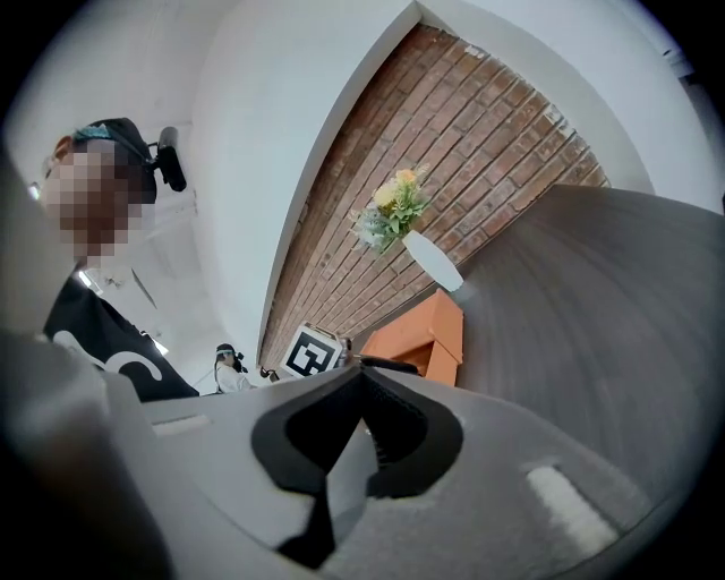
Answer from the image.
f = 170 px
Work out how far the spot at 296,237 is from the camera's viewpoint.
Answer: About 92.7 cm from the camera.
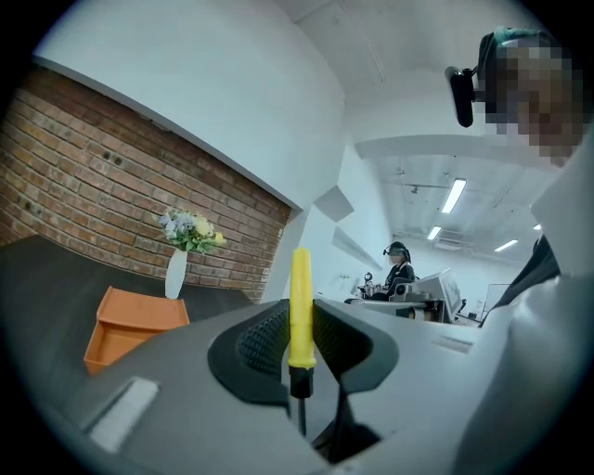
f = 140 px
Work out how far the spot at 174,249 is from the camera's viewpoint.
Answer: About 54.5 cm from the camera.
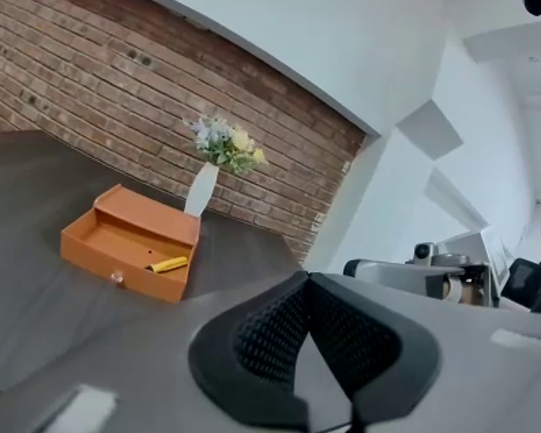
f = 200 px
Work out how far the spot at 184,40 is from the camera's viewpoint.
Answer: About 61.8 cm from the camera.
